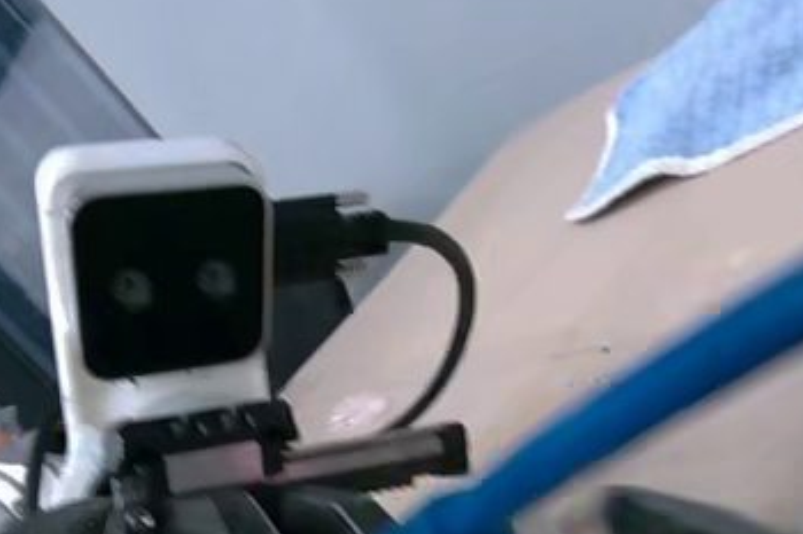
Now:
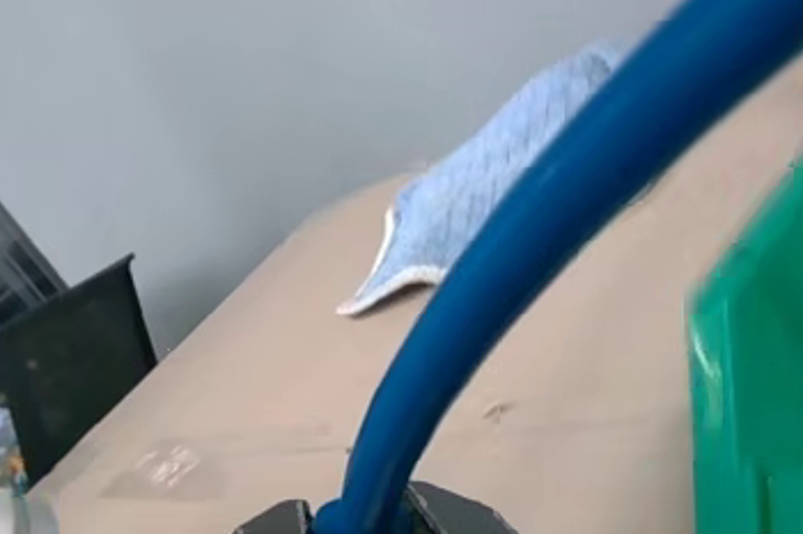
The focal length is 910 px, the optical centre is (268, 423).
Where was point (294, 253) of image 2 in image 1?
[500, 174]
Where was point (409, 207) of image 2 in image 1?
[636, 103]
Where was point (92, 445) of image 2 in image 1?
[308, 381]
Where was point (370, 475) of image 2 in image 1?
on the gripper
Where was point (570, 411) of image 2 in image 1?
out of view
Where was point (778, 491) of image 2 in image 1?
out of view
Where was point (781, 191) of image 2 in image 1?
out of view
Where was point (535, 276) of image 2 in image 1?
on the gripper
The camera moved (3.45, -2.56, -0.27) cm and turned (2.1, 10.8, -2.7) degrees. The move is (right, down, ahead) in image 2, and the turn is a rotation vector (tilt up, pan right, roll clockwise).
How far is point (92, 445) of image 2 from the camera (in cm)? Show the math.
In image 1: (308, 381)
Lens distortion: small
With the camera's turn undone = (308, 381) rotated by (-2.1, -10.8, 2.7) degrees = (137, 412)
Shift in x = 137 - 92 = 45 px
Pixels from centre = 137 - 268 = -131 px
Depth = (focal length · move right - pixels from centre · move ahead) / shift = (910 · 3.45 - (-131) · (-0.27)) / 45 = (3139.5 - 35.37) / 45 = 3104.13 / 45 = 69.0 cm
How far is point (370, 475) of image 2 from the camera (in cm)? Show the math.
In image 1: it moves with the camera, so can't triangulate
Estimated depth ≈ 7.8 cm
